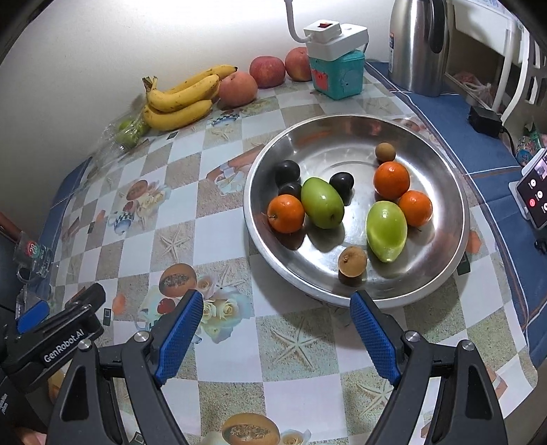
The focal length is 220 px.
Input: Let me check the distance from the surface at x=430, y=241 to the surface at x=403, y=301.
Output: 8.5 centimeters
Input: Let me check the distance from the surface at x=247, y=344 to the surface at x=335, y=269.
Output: 10.4 centimeters
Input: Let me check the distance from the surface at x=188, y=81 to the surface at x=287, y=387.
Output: 52.0 centimeters
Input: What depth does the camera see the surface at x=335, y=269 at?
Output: 18.8 centimeters
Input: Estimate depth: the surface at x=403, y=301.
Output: 13.2 centimeters
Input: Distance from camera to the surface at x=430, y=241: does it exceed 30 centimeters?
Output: No
